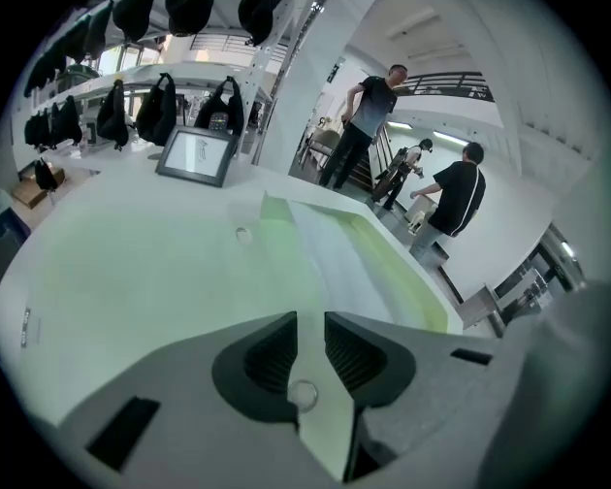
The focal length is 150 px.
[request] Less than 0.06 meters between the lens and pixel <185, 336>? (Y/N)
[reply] N
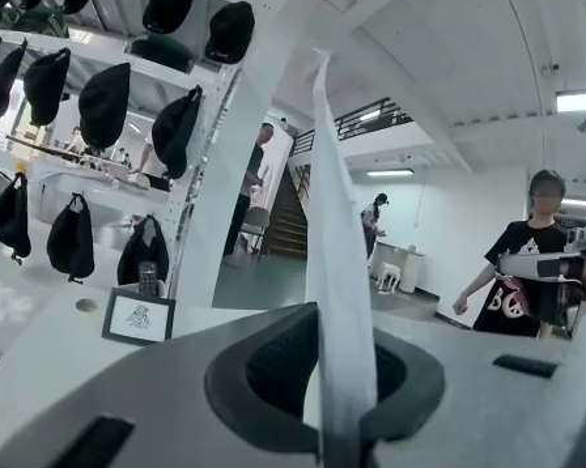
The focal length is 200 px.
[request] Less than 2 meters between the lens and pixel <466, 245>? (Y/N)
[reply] N
